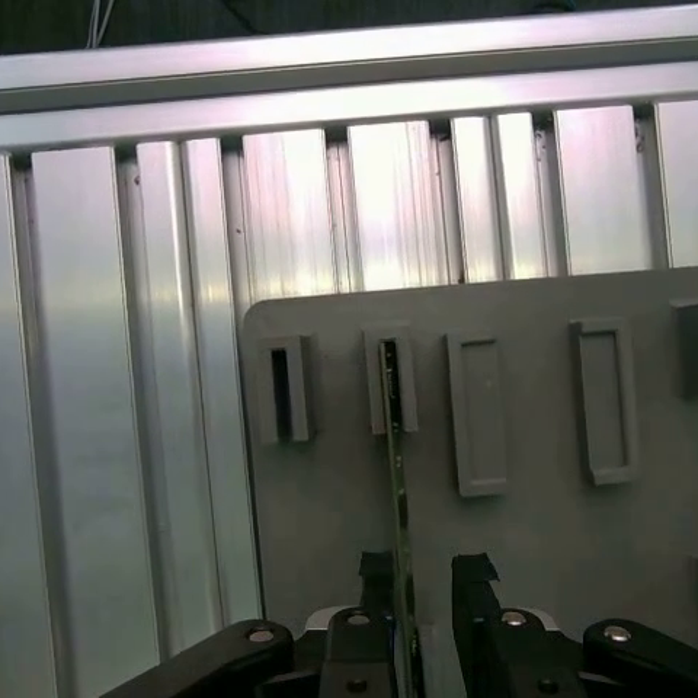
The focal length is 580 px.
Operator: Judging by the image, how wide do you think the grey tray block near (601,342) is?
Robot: About 2.1 cm
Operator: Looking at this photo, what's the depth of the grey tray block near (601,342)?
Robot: About 20.2 cm
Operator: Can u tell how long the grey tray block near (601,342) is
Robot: About 5.7 cm
